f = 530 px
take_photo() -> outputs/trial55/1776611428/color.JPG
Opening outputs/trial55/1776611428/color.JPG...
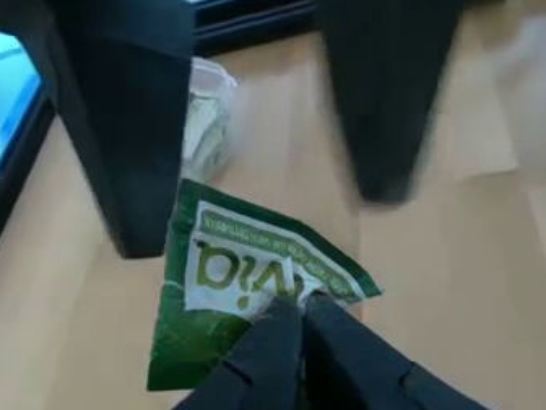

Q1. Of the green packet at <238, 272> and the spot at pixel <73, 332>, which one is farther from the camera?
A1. spot at pixel <73, 332>

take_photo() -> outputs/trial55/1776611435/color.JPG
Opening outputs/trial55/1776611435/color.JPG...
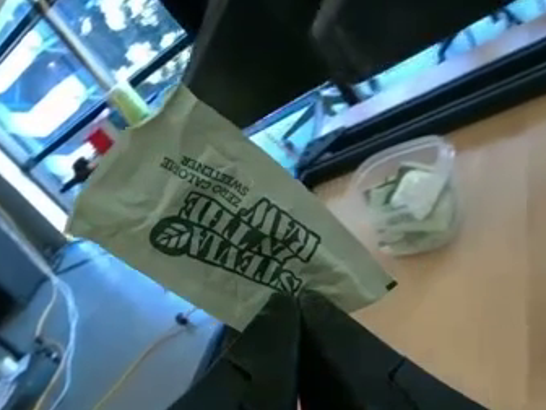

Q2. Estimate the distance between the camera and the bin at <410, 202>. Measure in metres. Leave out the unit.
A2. 0.405

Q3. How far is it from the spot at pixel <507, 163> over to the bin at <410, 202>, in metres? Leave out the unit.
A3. 0.106

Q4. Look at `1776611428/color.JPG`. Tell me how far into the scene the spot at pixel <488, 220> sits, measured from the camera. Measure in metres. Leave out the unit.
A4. 0.304

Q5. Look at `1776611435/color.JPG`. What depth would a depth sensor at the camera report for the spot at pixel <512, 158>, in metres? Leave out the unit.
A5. 0.449

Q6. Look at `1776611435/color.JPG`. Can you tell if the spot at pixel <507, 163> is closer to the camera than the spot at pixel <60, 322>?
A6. Yes

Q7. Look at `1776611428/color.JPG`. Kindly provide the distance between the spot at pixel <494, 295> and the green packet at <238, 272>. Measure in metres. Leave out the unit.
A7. 0.203

